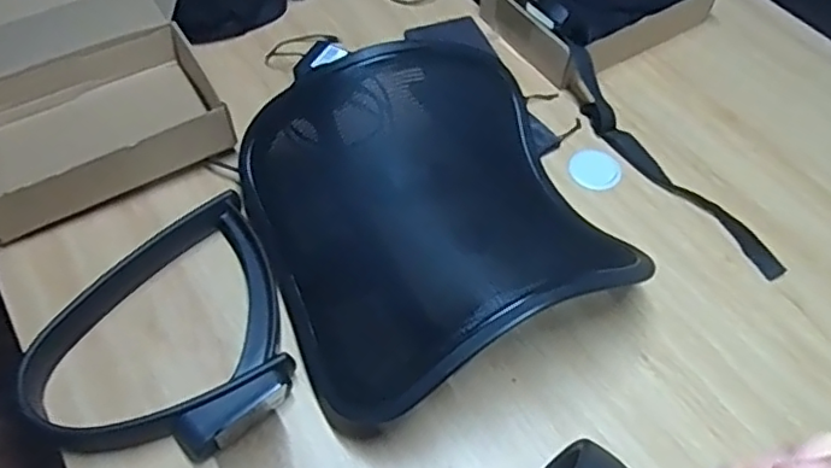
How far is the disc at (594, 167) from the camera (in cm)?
90.7
